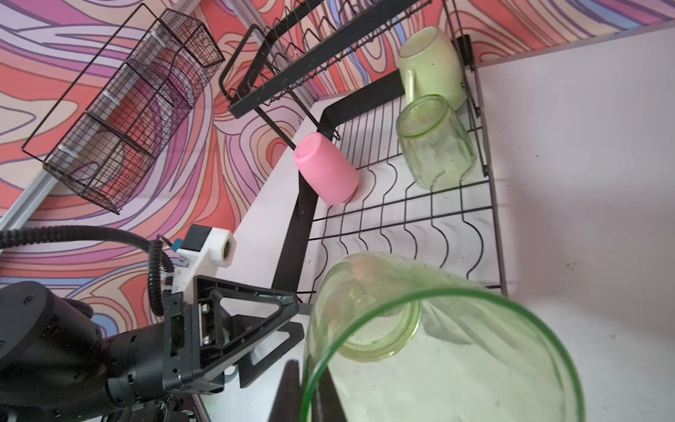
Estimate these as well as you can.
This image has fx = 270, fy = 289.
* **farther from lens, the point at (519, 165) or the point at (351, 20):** the point at (519, 165)
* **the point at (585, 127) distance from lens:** 36.1 centimeters
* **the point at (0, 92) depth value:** 40.5 centimeters
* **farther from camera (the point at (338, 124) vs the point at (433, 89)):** the point at (338, 124)
